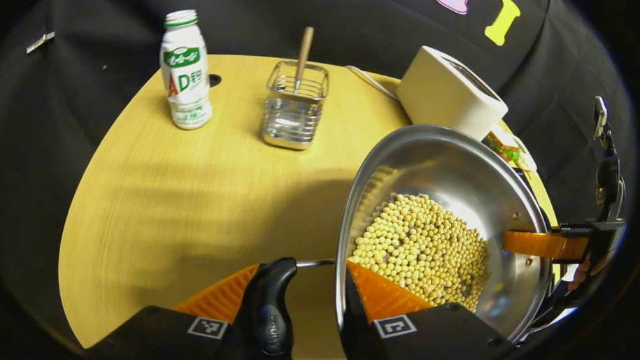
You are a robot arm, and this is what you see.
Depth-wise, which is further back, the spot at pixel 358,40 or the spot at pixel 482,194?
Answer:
The spot at pixel 358,40.
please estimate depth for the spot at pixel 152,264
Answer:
17.8 centimeters.
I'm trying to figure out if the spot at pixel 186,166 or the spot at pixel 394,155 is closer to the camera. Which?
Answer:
The spot at pixel 394,155.
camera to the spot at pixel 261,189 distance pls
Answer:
27.2 centimeters.
